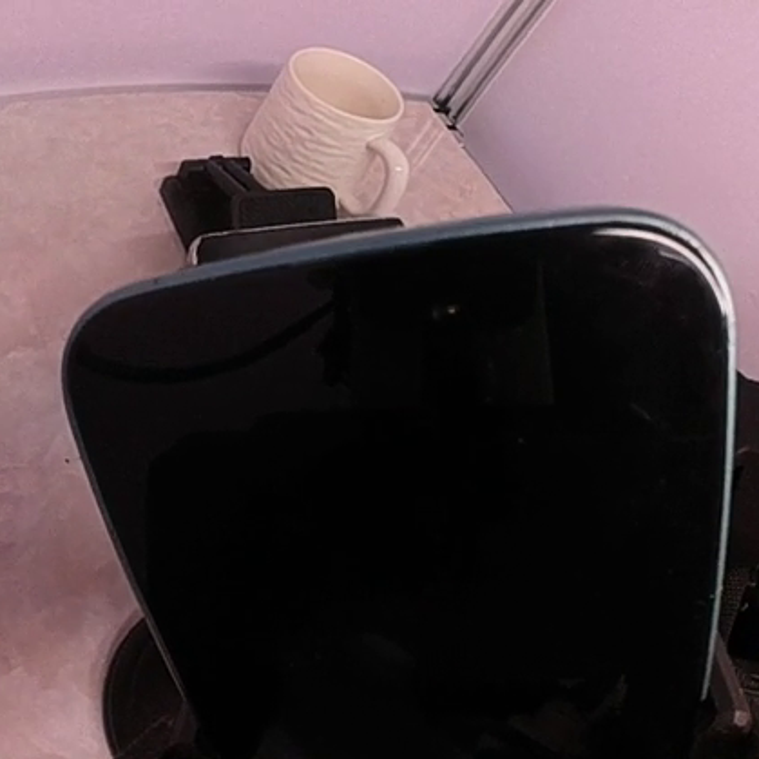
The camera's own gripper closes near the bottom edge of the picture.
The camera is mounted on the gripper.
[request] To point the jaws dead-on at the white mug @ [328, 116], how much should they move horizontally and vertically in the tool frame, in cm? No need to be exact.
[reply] 8 to the left, then 11 up
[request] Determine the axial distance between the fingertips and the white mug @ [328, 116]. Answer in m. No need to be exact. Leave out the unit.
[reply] 0.36
